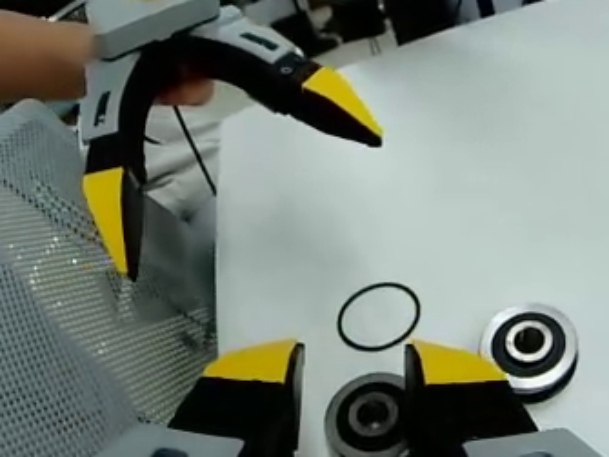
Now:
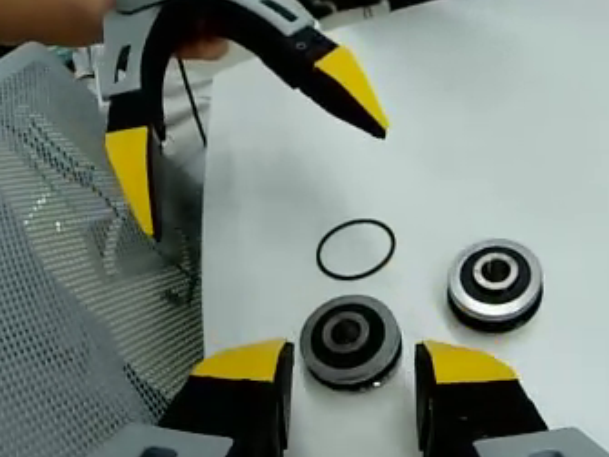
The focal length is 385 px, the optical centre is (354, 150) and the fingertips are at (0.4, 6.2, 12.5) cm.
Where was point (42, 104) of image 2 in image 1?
[41, 163]
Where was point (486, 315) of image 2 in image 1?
[520, 389]
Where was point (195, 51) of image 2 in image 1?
[180, 95]
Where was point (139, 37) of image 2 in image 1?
[118, 82]
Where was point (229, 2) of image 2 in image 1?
[211, 41]
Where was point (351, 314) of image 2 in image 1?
[378, 394]
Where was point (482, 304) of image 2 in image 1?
[517, 378]
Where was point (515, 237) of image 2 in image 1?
[545, 299]
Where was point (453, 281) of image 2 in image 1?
[484, 354]
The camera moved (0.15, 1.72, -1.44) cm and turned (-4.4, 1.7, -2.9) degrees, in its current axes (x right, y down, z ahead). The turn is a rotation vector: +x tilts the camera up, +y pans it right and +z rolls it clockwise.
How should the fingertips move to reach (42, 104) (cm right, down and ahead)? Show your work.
Match in image 1: (41, 163)
Lens distortion: significant, but it mostly cancels in the depth
Without the rotation = (41, 163) rotated by (4.4, -1.7, 2.9) degrees = (21, 117)
Shift in x = 21 - 42 = -21 px
Pixels from centre = 21 - 354 = -333 px
Depth = (focal length * move right - pixels from centre * move ahead) / shift = (385 * 0.15 - (-333) * (-1.44)) / (-21) = (57.75 - 479.52) / (-21) = -421.77 / (-21) = 20.1 cm
Right of the camera ~ -21.6 cm
Down from the camera ~ -3.2 cm
From the fingertips = (right, down, depth) - fingertips = (-21.6, -3.2, 20.1) - (0.4, 6.2, 12.5) = (-22.0, -9.4, 7.6) cm
Between the fingers? no
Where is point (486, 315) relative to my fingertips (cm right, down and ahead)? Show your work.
Match in image 1: (520, 389)
Lens distortion: too large to triangulate
Estimated depth ~ 13.9 cm
Right of the camera ~ 5.3 cm
Down from the camera ~ 6.7 cm
From the fingertips = (right, down, depth) - fingertips = (5.3, 6.7, 13.9) - (0.4, 6.2, 12.5) = (4.9, 0.5, 1.4) cm
Between the fingers? maybe
